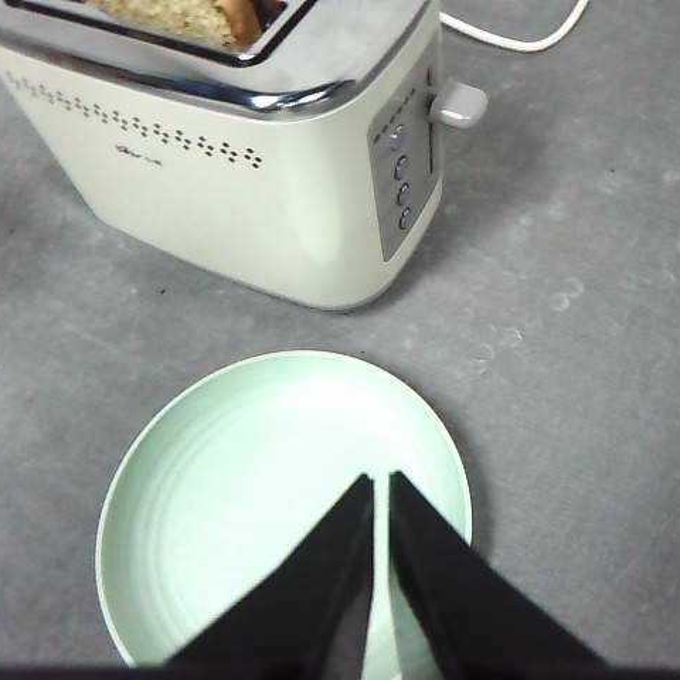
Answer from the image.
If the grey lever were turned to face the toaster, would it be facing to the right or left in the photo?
Left
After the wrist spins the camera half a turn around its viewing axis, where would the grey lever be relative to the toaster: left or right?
Left
